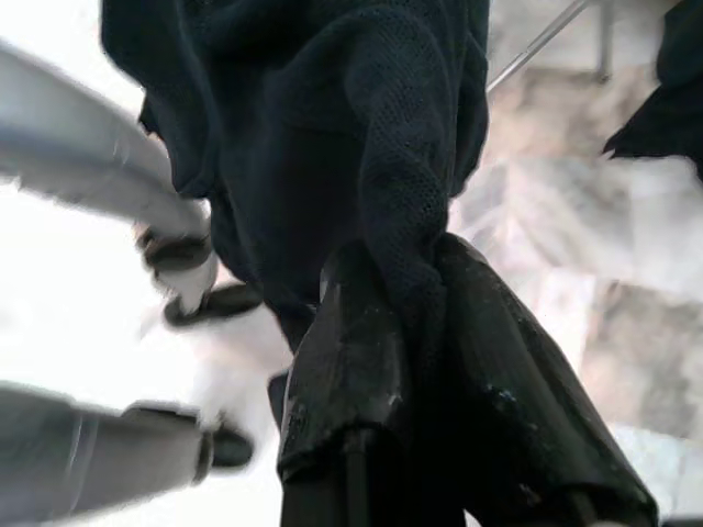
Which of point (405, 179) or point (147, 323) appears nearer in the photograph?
point (405, 179)

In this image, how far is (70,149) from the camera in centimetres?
32.5

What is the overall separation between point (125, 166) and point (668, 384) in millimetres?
1007

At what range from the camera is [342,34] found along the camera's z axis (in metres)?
0.08

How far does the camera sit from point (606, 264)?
957mm

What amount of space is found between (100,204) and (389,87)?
38.8 centimetres

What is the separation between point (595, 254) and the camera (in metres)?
0.96

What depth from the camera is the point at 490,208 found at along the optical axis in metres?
0.99

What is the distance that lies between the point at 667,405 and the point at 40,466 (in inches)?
39.58

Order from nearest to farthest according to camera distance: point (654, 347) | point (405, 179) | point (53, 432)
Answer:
point (405, 179) → point (53, 432) → point (654, 347)

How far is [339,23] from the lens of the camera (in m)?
0.08

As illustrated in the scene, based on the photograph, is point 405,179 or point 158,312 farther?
point 158,312

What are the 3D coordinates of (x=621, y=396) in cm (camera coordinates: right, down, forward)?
(52.0, 26.6, 86.1)

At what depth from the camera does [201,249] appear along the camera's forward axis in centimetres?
53.1

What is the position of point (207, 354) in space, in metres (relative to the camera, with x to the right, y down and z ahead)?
(-0.271, 0.176, 0.830)

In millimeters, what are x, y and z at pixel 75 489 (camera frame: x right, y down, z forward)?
(-181, 150, 291)

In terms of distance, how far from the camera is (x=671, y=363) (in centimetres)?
89.0

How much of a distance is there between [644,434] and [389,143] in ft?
3.30

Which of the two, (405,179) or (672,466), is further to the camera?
(672,466)

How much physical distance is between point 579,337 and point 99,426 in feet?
2.83

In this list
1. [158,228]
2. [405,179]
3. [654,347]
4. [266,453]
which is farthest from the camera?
[654,347]

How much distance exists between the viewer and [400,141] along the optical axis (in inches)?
2.66
